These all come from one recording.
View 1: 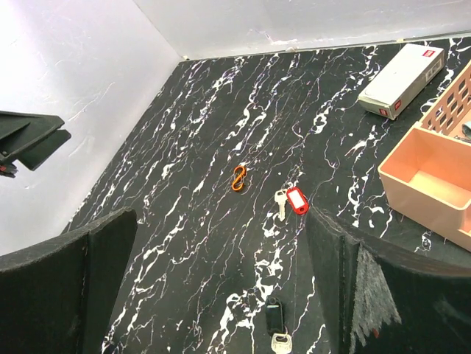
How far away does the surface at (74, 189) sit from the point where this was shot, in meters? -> Maybe 0.790 meters.
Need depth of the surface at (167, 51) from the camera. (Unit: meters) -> About 0.900 meters.
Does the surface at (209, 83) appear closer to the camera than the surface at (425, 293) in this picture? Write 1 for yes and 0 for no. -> 0
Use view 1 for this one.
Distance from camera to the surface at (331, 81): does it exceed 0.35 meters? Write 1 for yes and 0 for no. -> 1
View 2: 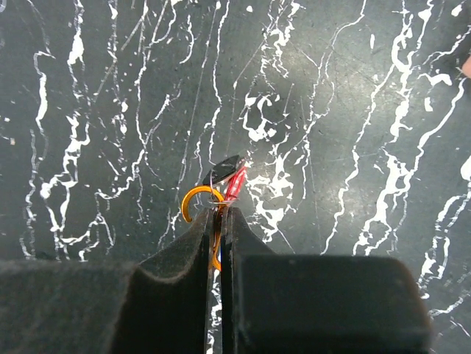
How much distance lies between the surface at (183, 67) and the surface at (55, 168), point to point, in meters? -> About 0.186 meters.
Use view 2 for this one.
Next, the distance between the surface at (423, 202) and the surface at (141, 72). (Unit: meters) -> Somewhere around 0.285 meters.
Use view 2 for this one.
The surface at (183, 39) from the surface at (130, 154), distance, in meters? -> About 0.124 meters apart.
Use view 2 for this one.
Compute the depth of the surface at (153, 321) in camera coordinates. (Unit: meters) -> It's about 0.040 meters away.
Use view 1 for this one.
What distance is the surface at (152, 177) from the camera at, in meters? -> Looks like 0.667 meters.
